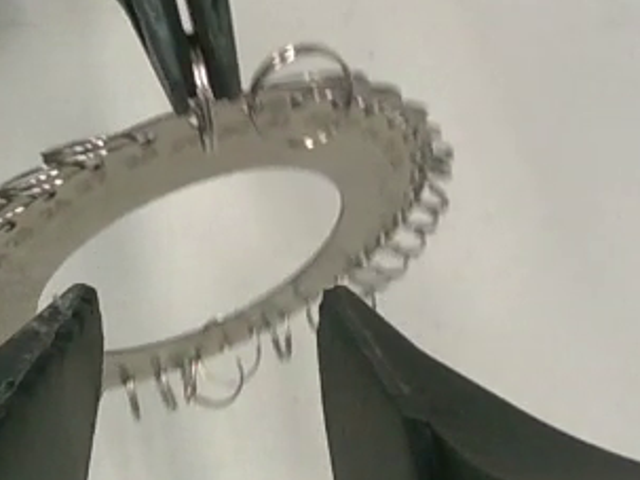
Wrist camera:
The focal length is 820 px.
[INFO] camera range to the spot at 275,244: 17.8 inches.
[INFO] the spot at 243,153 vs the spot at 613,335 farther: The spot at 613,335.
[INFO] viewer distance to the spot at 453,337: 17.5 inches.
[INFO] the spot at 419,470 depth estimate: 3.1 inches.
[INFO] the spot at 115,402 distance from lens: 15.2 inches.
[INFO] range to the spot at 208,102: 5.8 inches.
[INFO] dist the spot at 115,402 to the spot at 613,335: 10.5 inches.
